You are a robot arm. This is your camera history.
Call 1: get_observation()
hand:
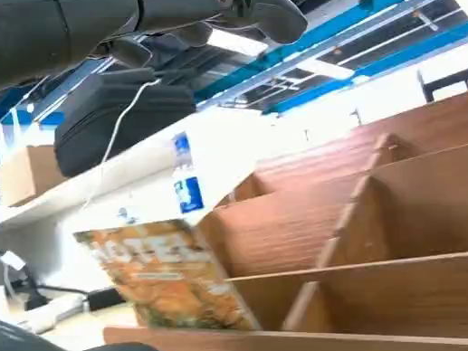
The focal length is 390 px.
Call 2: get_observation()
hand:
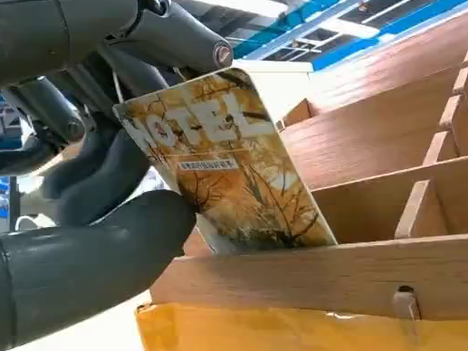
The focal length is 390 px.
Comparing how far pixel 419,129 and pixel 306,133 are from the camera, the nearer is pixel 419,129.
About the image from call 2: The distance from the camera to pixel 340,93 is 25 centimetres.
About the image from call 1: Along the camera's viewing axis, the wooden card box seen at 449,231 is 18 centimetres out.
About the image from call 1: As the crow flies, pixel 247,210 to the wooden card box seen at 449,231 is 10 centimetres.
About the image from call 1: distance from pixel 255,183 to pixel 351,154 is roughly 8 centimetres
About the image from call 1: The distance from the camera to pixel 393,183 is 19 centimetres.
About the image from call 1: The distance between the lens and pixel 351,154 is 25 centimetres.
